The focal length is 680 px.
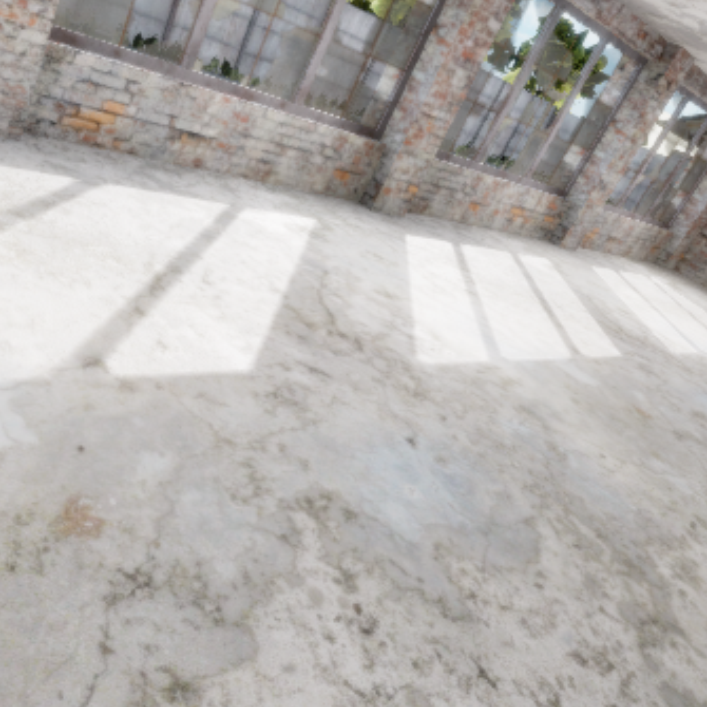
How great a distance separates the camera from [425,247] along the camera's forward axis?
6.99 m

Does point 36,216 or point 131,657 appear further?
point 36,216

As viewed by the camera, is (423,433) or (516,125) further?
(516,125)

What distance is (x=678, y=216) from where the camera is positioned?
45.8 feet

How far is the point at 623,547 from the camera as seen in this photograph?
3.48 m

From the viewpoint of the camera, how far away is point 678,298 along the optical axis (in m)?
11.4

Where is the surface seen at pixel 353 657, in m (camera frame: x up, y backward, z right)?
(-0.88, -2.12, -0.02)

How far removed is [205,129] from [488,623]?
4.60 m

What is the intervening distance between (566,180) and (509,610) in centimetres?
921

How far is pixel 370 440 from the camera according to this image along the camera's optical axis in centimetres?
323

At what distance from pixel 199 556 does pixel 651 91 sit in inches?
394

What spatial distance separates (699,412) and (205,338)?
4581 mm

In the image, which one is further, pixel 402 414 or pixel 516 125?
pixel 516 125

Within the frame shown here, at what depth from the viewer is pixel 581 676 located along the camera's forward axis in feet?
8.39

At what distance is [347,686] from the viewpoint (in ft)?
6.65

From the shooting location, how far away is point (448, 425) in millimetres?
3738

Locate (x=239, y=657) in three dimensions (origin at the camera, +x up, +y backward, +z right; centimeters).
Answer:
(-82, -192, -32)

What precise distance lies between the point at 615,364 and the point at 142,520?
509 cm

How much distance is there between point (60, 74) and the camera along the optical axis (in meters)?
4.56

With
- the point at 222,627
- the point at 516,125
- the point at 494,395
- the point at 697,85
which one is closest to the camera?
the point at 222,627

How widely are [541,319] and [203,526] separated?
16.0 feet

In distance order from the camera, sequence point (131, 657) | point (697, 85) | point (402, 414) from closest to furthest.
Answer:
point (131, 657)
point (402, 414)
point (697, 85)

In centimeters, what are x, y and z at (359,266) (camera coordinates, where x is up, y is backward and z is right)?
(72, -546, 3)
